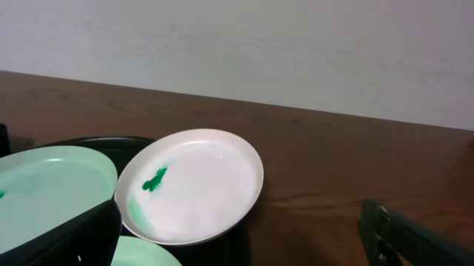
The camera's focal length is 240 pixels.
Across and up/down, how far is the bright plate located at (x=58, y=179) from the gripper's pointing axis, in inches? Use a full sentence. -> The in-plane displacement from the gripper axis to the bright plate located at (x=58, y=179) amounts to 9.5 inches left and 4.8 inches down.
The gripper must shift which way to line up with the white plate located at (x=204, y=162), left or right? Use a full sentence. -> Horizontally, the white plate located at (x=204, y=162) is offset from the gripper to the left.
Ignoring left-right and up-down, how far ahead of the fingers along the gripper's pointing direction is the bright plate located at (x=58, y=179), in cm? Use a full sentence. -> To be level with the bright plate located at (x=58, y=179), the gripper must still advance 19.4 centimetres.
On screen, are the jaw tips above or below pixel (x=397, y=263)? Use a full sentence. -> The jaw tips appear above pixel (x=397, y=263) in the image.
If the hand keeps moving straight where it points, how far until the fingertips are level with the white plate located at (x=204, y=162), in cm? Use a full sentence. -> Depth-wise, along the approach, the white plate located at (x=204, y=162) lies in front of the fingers by 22.2 centimetres.
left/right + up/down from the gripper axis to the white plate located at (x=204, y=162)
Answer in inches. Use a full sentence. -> To line the gripper up with the white plate located at (x=204, y=162) in its own frame, it should move 1.7 inches left and 4.4 inches down.
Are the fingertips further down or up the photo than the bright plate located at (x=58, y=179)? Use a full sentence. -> The fingertips are further down in the photo.
